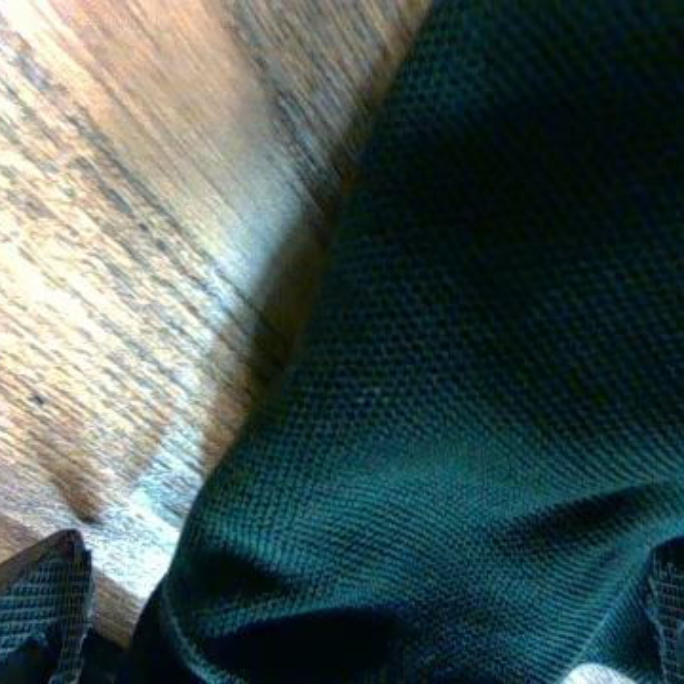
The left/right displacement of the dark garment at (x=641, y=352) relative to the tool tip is 1.0in to the right.
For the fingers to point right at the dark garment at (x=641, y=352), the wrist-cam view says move up.
